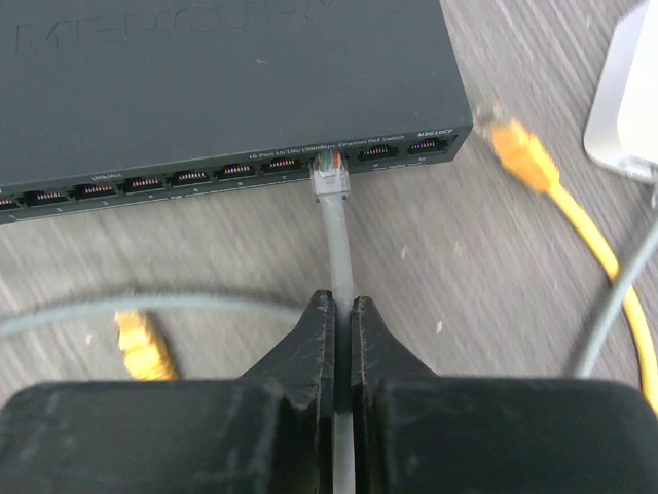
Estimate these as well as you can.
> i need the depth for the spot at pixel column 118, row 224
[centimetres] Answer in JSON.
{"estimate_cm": 18.0}
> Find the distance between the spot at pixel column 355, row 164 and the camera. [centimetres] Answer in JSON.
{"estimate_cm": 14.3}
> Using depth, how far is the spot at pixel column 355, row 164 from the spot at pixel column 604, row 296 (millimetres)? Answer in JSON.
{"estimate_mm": 129}
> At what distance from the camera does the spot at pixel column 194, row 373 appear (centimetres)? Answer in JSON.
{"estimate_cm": 18.1}
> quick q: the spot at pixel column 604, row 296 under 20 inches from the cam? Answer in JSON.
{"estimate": true}
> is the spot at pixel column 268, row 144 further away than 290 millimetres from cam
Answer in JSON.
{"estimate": false}
